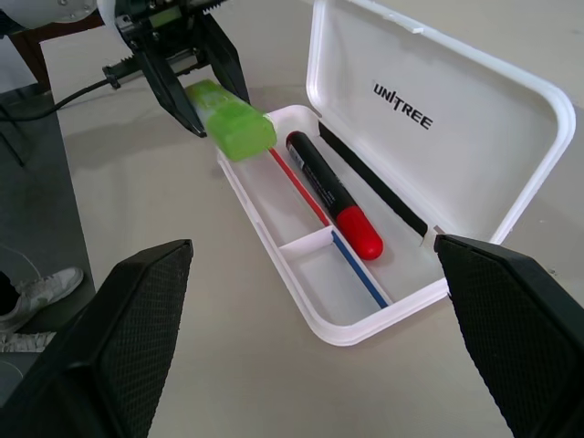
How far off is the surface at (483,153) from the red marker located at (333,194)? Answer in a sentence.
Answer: It's about 9 centimetres.
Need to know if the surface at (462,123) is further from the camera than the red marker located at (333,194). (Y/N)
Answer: N
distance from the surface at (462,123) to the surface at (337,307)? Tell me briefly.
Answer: Around 12 centimetres.
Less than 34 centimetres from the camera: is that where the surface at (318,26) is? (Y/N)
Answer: Y
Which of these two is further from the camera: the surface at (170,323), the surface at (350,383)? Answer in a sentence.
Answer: The surface at (350,383) is the more distant one.
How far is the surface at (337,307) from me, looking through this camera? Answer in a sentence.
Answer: I'd say 20 centimetres.
